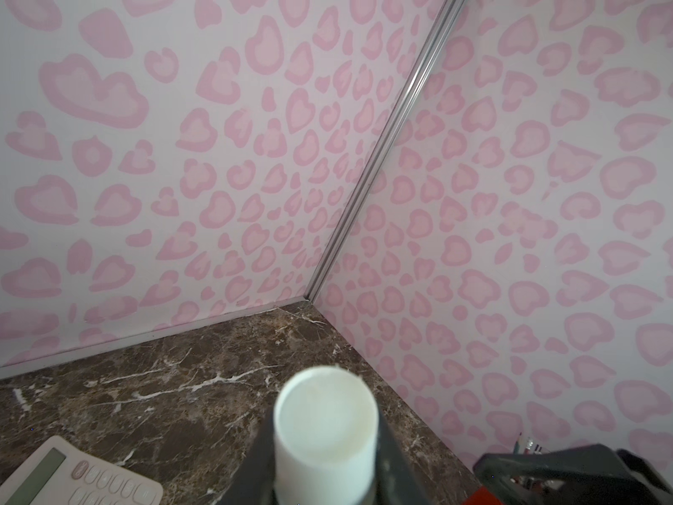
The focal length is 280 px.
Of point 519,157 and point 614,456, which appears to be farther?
point 519,157

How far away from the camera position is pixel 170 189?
0.437 metres

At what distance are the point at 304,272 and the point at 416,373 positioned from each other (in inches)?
15.96

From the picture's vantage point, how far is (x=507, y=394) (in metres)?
0.653

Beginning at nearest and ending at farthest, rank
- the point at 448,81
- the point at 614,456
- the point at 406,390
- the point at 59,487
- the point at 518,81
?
the point at 614,456 → the point at 59,487 → the point at 518,81 → the point at 448,81 → the point at 406,390

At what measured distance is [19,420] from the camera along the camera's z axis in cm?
33.4

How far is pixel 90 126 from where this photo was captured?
1.079 feet

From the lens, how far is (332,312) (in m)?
0.907

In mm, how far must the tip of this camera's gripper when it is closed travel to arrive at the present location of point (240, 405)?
477

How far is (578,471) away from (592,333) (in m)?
0.555

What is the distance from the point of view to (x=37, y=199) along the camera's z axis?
325 mm

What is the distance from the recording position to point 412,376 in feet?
2.525

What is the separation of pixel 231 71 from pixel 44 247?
342 millimetres

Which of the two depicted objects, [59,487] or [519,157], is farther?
[519,157]

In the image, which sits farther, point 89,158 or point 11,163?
point 89,158

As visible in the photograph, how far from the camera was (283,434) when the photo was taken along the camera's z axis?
0.061 m

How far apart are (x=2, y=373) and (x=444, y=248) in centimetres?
82.1

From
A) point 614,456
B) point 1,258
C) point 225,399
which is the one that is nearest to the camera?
point 614,456

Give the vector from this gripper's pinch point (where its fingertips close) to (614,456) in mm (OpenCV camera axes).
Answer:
(161, 56, 73)

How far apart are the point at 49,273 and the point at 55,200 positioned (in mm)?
104

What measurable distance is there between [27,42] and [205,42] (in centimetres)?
18.4

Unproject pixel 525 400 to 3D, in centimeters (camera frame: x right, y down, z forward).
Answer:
(40.9, 30.0, 63.5)

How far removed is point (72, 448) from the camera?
316 millimetres

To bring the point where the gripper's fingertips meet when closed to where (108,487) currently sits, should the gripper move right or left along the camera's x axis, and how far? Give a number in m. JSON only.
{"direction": "left", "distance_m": 0.258}

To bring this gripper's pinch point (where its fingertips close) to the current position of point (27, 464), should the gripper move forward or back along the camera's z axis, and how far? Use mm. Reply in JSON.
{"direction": "forward", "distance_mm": 184}

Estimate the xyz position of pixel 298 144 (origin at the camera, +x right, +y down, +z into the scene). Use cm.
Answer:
(-8.0, -20.9, 58.0)

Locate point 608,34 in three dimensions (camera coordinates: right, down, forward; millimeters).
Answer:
(500, -376, 547)
